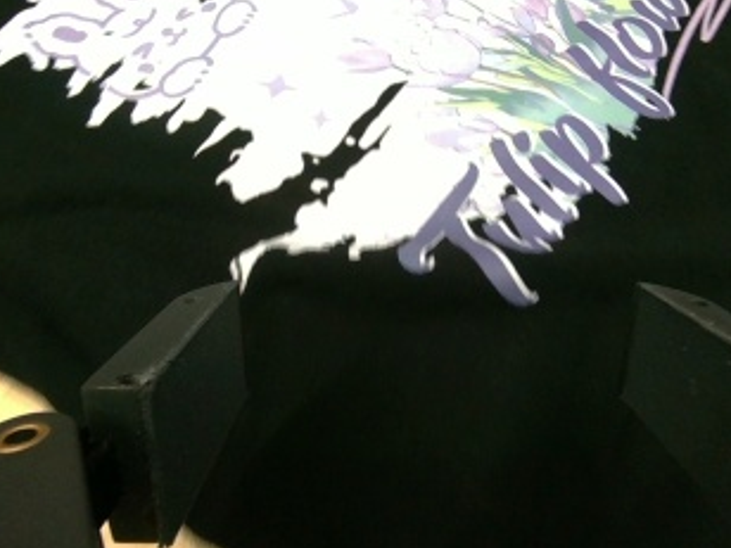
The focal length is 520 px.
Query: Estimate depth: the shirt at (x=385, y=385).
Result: ~126 mm
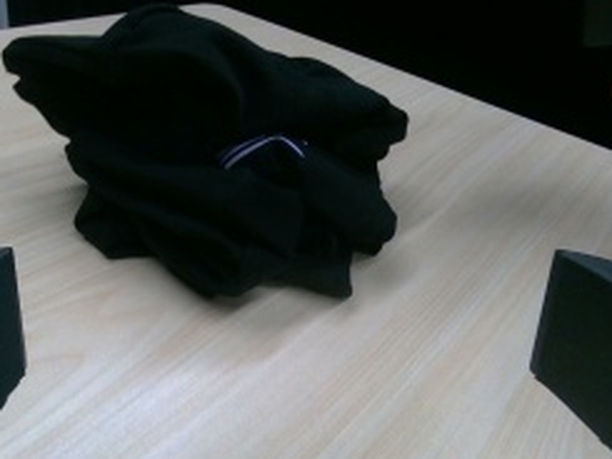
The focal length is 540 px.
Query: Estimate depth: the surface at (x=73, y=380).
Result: ~190 mm
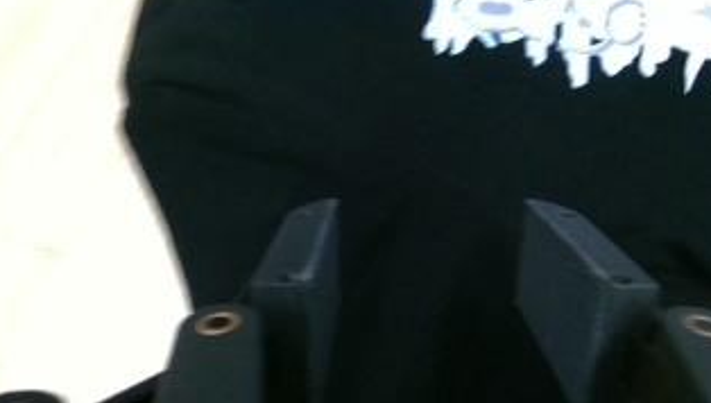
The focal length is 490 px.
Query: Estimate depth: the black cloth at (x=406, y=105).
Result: ~188 mm
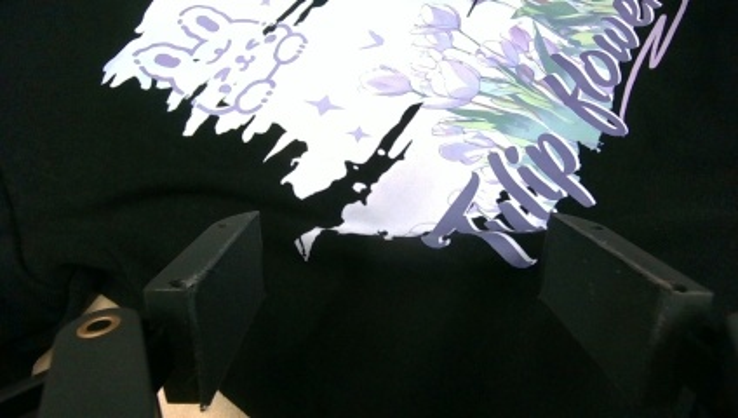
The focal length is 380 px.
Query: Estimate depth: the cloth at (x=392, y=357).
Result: ~123 mm
